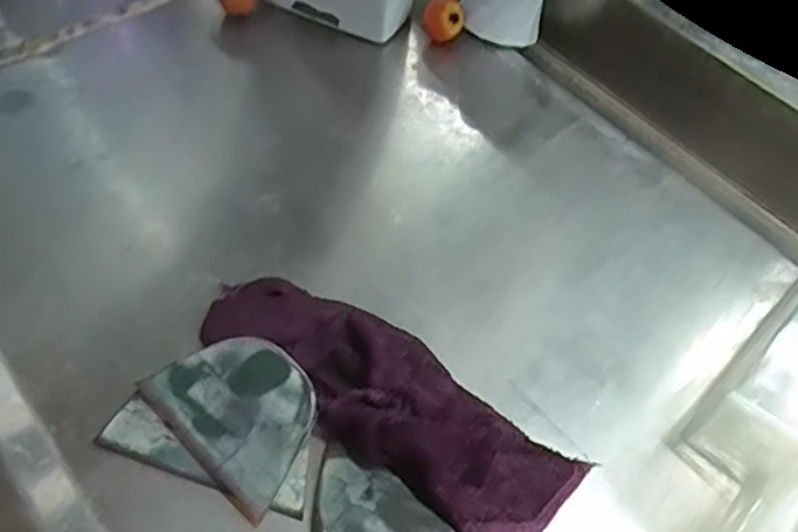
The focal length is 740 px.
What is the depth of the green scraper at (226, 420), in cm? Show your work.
Opposite edges: (143, 381), (262, 520)
Actual size ≈ 8.3 cm
Size in the image = √((262 − 143)² + (520 − 381)²) = 183 px
Depth = focal length × actual size ÷ size in the image = 740 × 8.3 ÷ 183 = 33.6 cm
